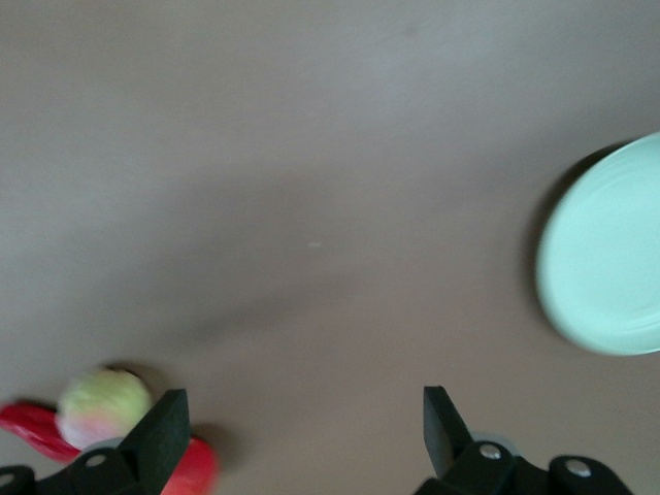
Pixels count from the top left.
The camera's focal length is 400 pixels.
Looking at this photo, what's the depth of the green plate at [607, 258], in mm? Answer in a sentence. It's roughly 408 millimetres from the lens.
Looking at this photo, what's the depth of the spot at [92, 355], in mm? Answer in a sentence. It's roughly 417 millimetres from the lens.
Looking at this photo, what's the depth of the spot at [213, 407], in mm? Answer in a sentence. It's roughly 444 millimetres from the lens.
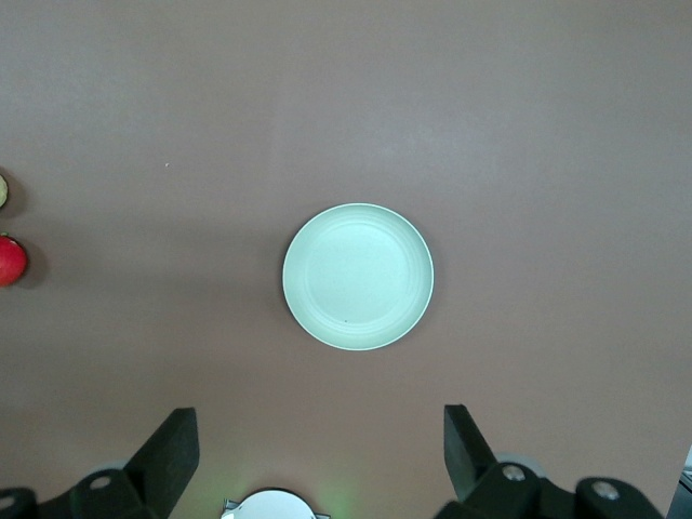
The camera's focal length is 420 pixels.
Looking at this photo, what's the depth of the green plate at [357, 278], in mm? Answer in a sentence. It's roughly 644 millimetres from the lens.
Looking at this photo, what's the depth of the spot at [168, 243], in mm? Answer in a sentence. It's roughly 640 millimetres from the lens.
Looking at this photo, what's the depth of the spot at [638, 438], in mm? Answer in a sentence. It's roughly 699 millimetres from the lens.
